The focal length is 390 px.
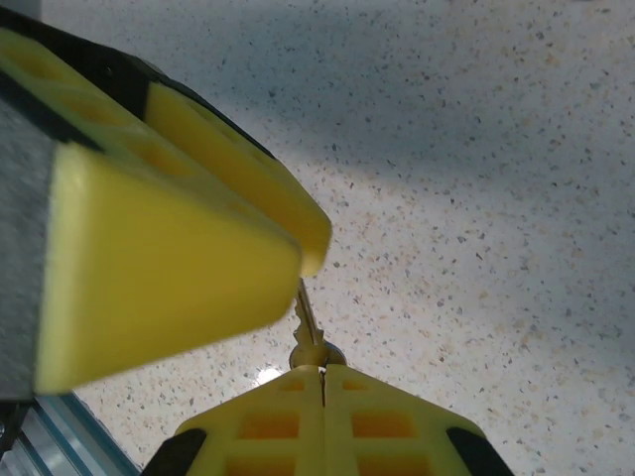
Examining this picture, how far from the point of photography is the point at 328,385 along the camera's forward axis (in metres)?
0.079

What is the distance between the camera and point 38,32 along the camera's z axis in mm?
88

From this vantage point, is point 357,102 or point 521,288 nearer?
point 521,288

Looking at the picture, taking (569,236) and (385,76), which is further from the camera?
(385,76)

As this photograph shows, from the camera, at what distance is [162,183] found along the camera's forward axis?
0.051 metres

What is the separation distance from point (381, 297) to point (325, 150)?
0.100 metres

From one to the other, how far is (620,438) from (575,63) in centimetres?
17.1

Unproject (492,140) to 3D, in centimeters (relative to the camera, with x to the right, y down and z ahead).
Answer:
(9.0, -5.3, 20.1)

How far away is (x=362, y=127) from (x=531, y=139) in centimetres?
9.4

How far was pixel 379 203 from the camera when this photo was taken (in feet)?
0.734

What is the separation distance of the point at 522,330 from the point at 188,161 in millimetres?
171

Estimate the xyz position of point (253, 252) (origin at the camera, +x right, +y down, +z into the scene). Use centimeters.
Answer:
(-1.0, 0.2, 6.1)

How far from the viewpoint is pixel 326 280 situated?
0.230 m

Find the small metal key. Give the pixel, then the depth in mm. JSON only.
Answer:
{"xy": [309, 332], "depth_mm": 101}

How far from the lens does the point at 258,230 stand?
6.2 cm

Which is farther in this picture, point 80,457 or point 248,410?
point 80,457

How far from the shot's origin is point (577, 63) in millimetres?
189

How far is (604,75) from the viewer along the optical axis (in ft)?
0.598
